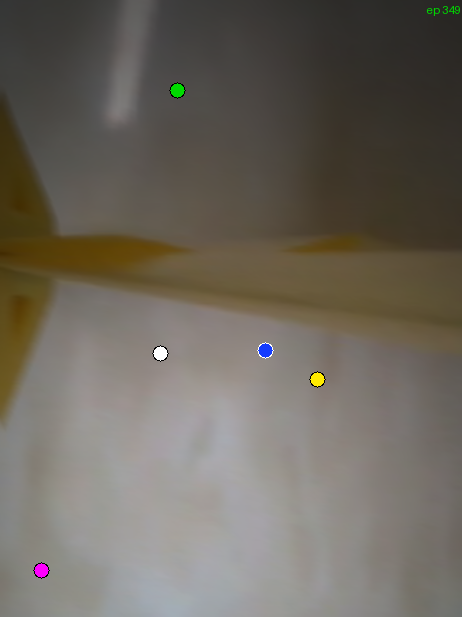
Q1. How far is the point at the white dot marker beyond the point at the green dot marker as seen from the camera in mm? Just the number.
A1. 34

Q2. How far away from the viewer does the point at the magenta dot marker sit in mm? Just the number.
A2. 239

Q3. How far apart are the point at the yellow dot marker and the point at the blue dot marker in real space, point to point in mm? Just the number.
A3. 15

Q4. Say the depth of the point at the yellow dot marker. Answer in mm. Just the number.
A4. 165

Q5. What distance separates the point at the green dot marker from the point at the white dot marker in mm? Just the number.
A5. 71

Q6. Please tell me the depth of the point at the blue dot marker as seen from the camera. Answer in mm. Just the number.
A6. 167

